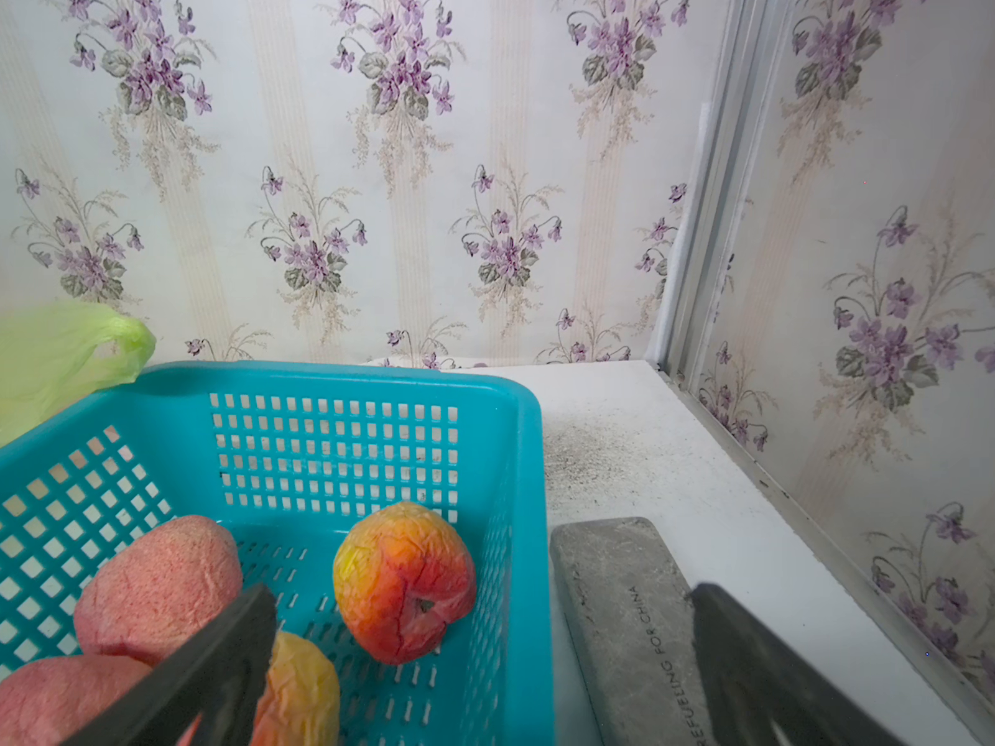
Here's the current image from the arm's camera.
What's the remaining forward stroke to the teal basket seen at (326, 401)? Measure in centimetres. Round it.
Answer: 18 centimetres
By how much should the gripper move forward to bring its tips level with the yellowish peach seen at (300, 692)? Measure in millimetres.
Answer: 28 millimetres
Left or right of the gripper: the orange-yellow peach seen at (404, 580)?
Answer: left
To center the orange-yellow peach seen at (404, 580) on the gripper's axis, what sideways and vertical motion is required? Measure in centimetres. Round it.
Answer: left by 4 centimetres, then down by 9 centimetres
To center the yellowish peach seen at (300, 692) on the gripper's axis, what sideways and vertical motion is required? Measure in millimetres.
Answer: left by 68 millimetres, then down by 85 millimetres
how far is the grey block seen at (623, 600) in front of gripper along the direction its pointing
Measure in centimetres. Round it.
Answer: 9 centimetres
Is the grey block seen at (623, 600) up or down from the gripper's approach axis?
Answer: down
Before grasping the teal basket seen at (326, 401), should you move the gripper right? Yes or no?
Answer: no
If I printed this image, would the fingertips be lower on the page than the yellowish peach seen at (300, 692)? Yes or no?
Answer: no
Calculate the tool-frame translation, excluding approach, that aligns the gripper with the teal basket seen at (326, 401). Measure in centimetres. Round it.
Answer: left by 10 centimetres, then down by 5 centimetres
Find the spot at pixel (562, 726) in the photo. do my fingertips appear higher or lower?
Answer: higher
